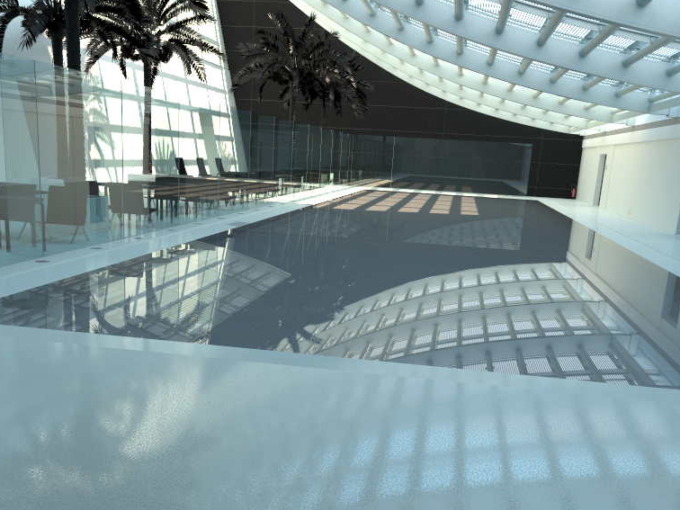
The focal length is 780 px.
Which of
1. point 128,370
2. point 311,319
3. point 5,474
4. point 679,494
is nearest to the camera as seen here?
point 5,474

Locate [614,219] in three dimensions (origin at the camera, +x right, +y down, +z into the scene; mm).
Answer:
(9509, -1186, 27950)

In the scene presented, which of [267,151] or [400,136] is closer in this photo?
[267,151]

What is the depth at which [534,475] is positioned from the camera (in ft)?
14.0

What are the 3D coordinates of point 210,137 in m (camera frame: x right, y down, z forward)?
(-3.01, -2.69, 18.82)

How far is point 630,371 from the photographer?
274 inches

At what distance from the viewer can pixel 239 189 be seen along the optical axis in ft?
70.6

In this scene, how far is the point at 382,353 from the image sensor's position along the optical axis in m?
7.07

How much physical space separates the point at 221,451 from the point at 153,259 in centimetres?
810

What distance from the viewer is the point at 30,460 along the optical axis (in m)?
4.05

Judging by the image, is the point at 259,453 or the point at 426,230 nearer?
the point at 259,453

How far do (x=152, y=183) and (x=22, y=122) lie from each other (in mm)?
4673

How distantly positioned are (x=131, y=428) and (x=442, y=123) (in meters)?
40.2

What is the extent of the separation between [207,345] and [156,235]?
8.42 metres

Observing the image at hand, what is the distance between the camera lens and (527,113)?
36.4 metres

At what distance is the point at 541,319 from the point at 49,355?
18.0ft

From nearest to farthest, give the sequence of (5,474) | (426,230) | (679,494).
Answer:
(5,474), (679,494), (426,230)

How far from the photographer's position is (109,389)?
17.6 ft

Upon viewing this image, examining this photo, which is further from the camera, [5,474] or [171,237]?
[171,237]

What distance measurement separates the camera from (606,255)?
16.4 meters

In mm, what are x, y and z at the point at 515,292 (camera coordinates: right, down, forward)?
(2427, 530, 10949)

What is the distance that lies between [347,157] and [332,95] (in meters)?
3.42

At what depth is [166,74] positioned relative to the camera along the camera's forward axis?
114 ft
